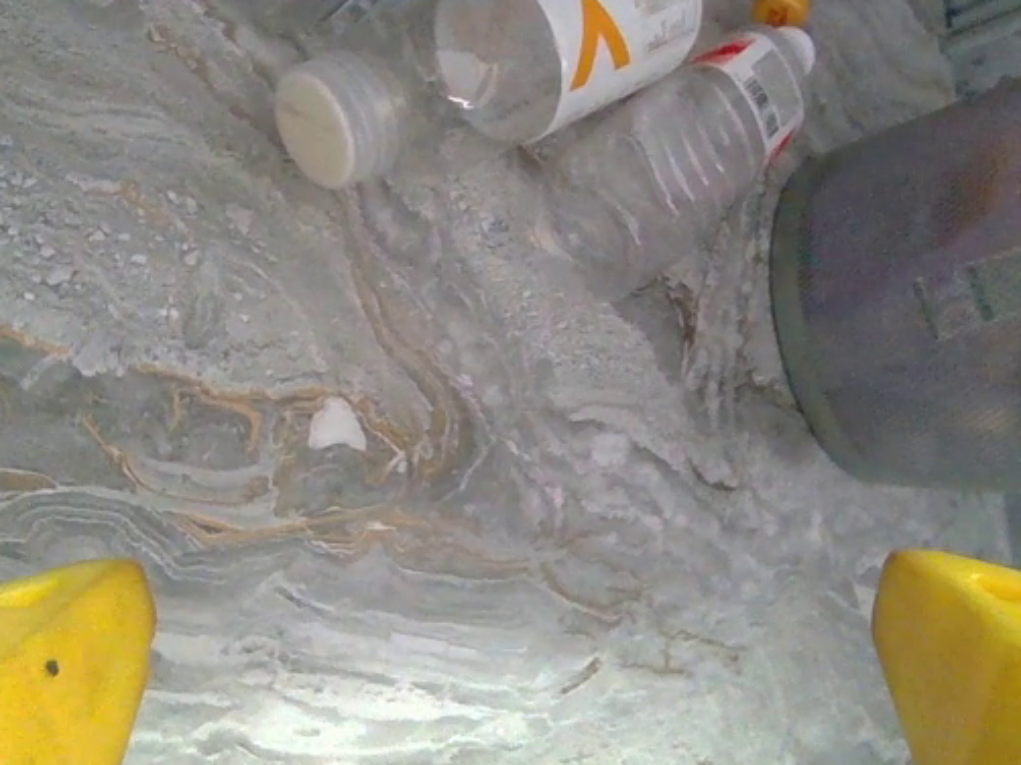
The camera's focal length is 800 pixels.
Input: Poking the pale-purple bin at (x=977, y=300) so it moves toward the image's vertical centre line: left or right side?
Output: Right.
Input: Sliding the loose orange cap at (x=777, y=3) straight sideways out of the frame, which way is the shorter trip, right or left?
Output: Right.
Input: Should a rope on the loose orange cap at (x=777, y=3) be pulled leftwards to centre it in the frame?
Output: Yes.
